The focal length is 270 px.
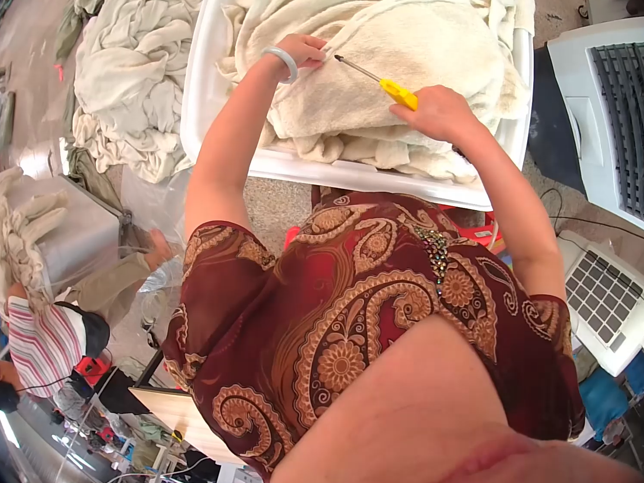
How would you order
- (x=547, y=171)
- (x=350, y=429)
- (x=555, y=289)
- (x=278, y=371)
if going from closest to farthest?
(x=350, y=429) < (x=278, y=371) < (x=555, y=289) < (x=547, y=171)

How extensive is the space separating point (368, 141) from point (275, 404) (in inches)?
20.46

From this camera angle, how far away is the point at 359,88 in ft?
1.182

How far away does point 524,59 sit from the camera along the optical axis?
36.6cm

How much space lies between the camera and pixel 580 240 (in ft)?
3.447

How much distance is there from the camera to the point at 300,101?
16.27 inches

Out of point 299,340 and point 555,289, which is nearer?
point 299,340

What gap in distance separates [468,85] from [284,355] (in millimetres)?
440

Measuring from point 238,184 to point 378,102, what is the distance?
0.250 metres

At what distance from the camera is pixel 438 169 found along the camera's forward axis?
49.9 centimetres

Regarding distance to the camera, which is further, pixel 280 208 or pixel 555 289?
pixel 280 208

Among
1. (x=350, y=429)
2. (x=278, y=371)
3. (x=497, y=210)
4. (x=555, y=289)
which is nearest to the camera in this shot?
(x=350, y=429)

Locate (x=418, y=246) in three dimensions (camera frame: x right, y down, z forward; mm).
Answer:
(93, 5, 245)

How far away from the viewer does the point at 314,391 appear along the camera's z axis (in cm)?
14.6

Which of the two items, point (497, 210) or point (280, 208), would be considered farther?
point (280, 208)

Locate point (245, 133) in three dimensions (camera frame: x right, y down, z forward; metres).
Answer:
(-0.096, -0.133, 0.299)

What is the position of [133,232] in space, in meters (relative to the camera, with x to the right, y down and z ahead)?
(-1.316, -0.048, 1.493)

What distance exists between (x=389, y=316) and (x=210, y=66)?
1.941 ft

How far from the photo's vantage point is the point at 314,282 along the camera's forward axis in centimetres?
22.8

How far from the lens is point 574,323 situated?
825mm

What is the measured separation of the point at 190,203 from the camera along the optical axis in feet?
0.876

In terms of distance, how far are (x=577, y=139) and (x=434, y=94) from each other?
3.196 feet

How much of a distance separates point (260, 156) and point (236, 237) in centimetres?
32.3
